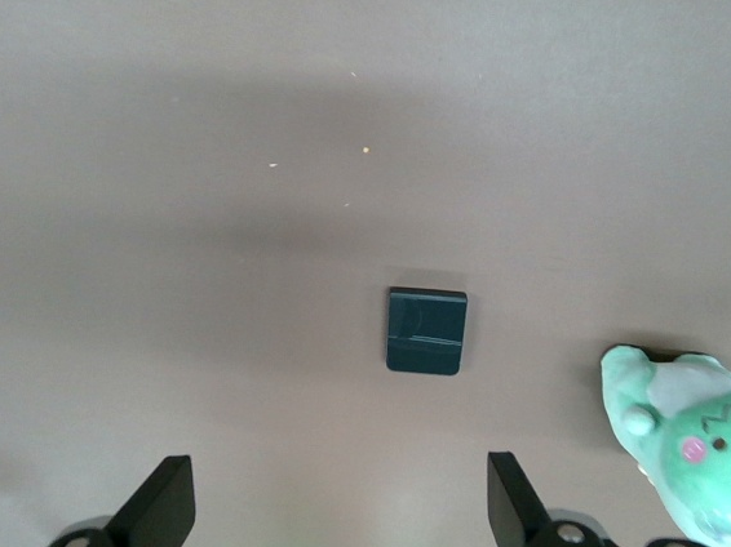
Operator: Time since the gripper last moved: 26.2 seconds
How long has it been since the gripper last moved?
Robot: 26.2 seconds
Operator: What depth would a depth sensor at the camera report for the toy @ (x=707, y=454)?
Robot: That's 31.9 centimetres.
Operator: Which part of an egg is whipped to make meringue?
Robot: The egg white
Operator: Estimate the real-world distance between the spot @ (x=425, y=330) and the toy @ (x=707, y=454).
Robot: It's about 23.1 centimetres.
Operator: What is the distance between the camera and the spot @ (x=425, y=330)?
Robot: It's about 46.4 centimetres away.
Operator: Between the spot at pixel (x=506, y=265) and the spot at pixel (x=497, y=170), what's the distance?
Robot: My estimate is 8.5 centimetres.
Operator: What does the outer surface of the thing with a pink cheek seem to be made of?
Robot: Soft, plush fabric
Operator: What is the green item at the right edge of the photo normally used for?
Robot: It is a soft toy, used for playing with or cuddling.
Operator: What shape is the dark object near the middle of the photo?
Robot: Rectangular with rounded corners
